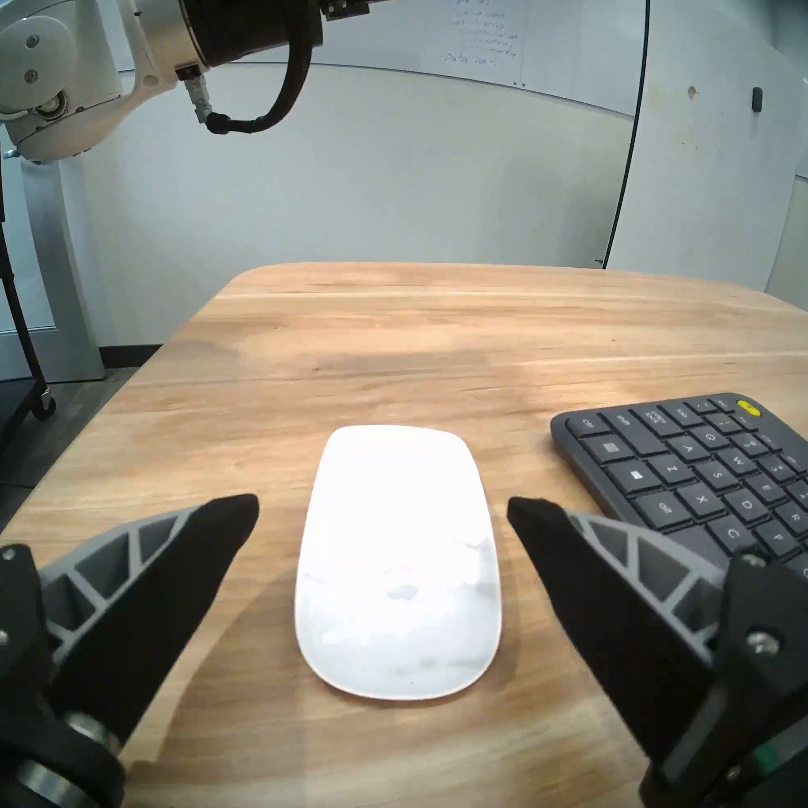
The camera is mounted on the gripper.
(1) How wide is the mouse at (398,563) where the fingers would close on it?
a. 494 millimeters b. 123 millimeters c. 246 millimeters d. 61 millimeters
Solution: d.
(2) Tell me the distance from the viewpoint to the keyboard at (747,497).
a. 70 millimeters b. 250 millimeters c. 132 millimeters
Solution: c.
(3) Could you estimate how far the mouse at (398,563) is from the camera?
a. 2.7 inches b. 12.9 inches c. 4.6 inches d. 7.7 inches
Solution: c.
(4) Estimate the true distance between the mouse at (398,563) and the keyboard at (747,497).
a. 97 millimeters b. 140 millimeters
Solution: b.
